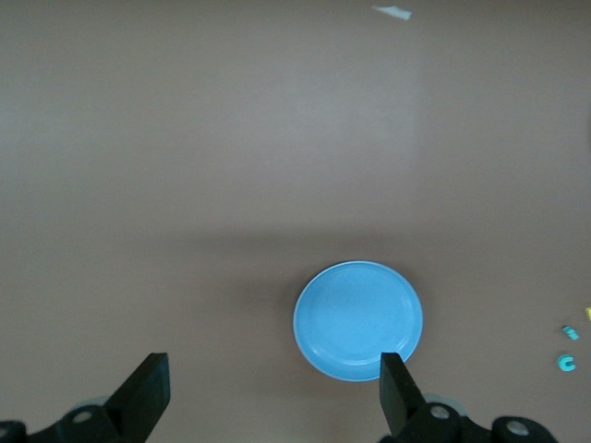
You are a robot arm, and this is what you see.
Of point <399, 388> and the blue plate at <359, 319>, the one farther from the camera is the blue plate at <359, 319>.
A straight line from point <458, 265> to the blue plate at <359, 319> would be 176 mm long.
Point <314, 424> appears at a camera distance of 606 mm.
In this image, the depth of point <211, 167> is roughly 543 mm.
